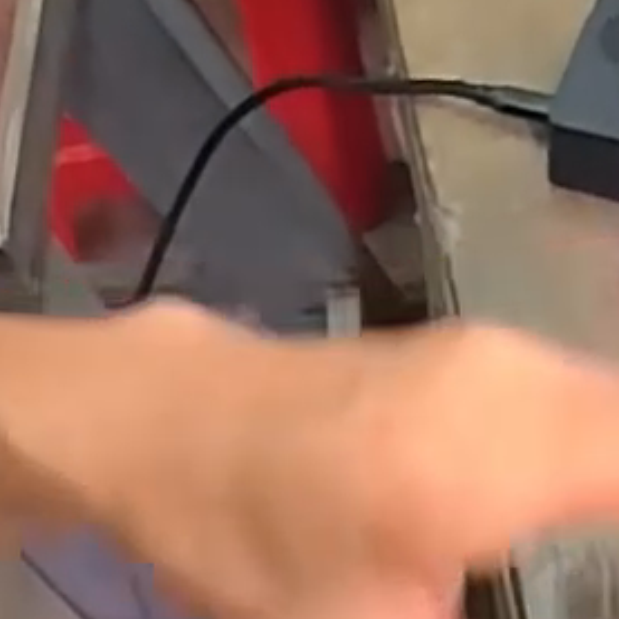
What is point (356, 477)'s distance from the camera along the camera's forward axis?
0.744 feet

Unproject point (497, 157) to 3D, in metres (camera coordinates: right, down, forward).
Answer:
(0.065, -0.053, 0.459)

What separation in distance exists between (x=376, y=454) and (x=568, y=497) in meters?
0.03

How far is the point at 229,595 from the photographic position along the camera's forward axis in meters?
0.25

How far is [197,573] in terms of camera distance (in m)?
0.25

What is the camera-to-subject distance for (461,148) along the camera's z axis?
0.46 m

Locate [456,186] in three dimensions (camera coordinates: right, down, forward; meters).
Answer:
(0.052, -0.043, 0.466)

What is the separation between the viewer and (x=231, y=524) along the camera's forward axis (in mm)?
245

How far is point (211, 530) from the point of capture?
24.8cm

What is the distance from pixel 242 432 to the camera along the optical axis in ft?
0.81

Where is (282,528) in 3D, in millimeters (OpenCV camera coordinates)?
(-4, 37, 237)

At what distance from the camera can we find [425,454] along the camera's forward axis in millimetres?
217

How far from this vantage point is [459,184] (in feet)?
1.53
